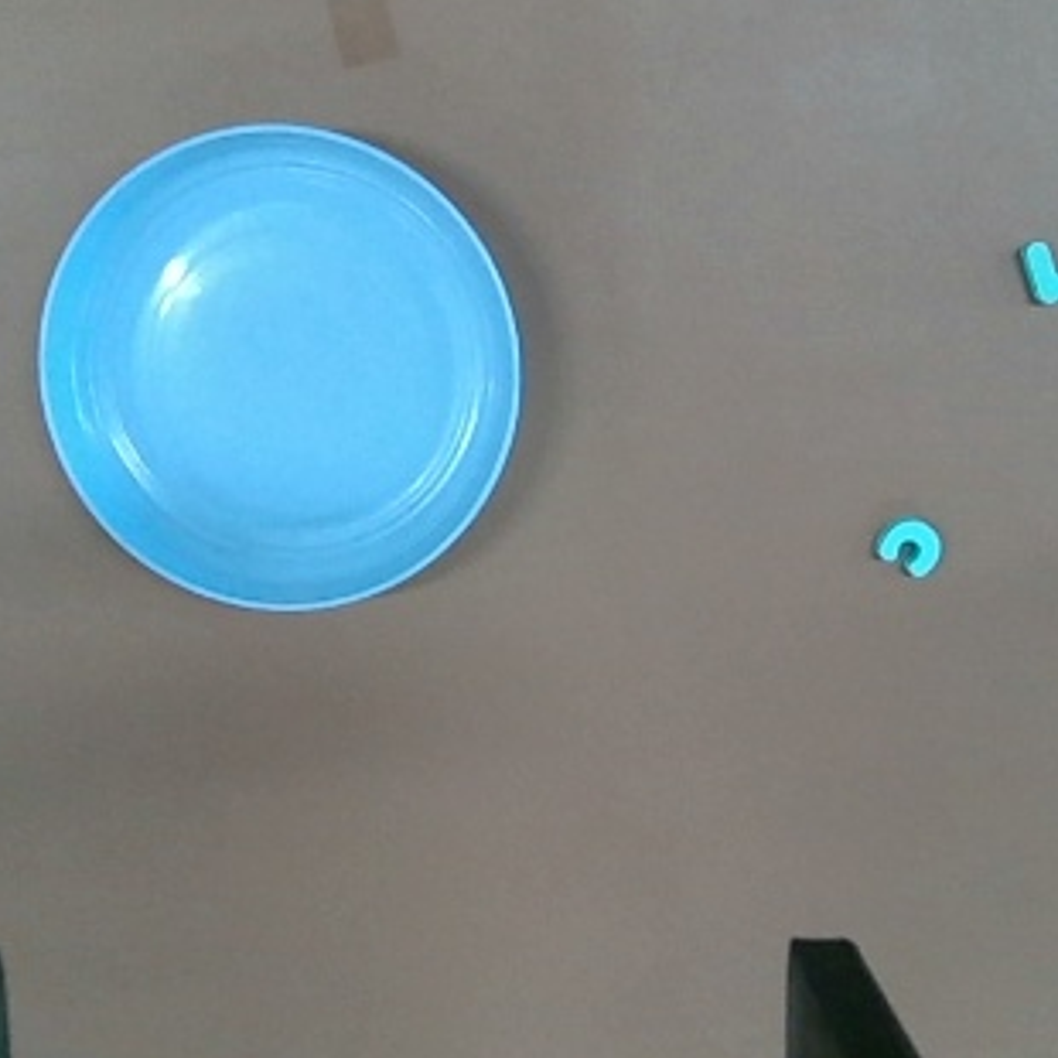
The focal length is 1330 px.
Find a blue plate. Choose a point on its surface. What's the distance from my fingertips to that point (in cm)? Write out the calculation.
Where the fingertips would meet: at (405, 975), depth ≈ 16.4 cm
Blue plate: at (278, 366), depth ≈ 55.6 cm
Forward = object depth - fingertip depth = 55.6 - 16.4 = 39.2 cm
Right of the fingertips ≈ -7.8 cm
Down from the fingertips ≈ -10.8 cm
Distance = √(forward² + right² + down²) = √(39.2² + (-7.8)² + (-10.8)²) = 41.4 cm
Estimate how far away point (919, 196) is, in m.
0.534
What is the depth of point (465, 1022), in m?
0.613
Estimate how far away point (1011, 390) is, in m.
0.546
